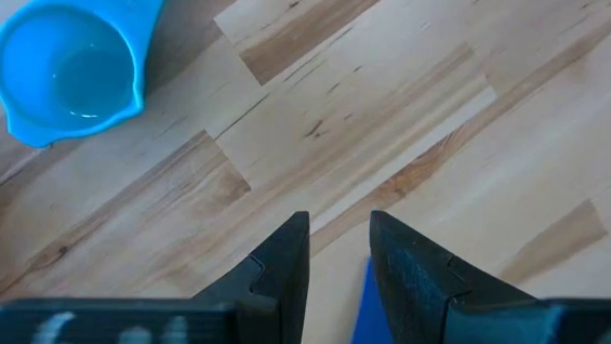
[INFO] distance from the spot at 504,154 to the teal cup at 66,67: 25.6 cm
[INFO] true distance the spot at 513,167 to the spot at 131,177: 23.3 cm
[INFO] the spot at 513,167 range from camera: 22.0 cm
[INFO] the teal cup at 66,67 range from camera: 18.1 cm
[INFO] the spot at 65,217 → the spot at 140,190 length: 4.5 cm
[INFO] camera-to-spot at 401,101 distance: 20.7 cm
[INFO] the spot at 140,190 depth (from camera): 20.3 cm
